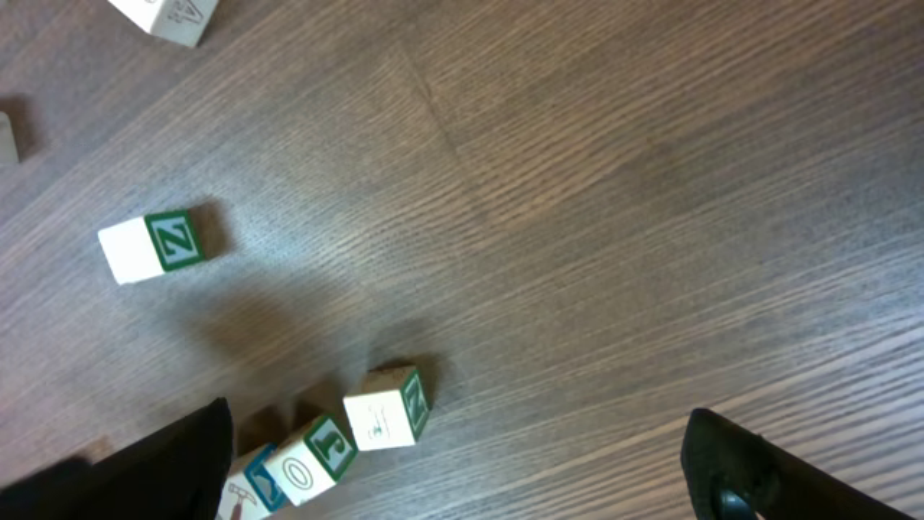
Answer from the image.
> If the wrist camera were remounted upside down, on which side of the pale cube near (251, 493) would the gripper show up in its photos, right or left?
Left
> Which half of the picture would contain the pale cube near (251, 493), left or right, after a flip that keeps the left and right edges where they are?
Left
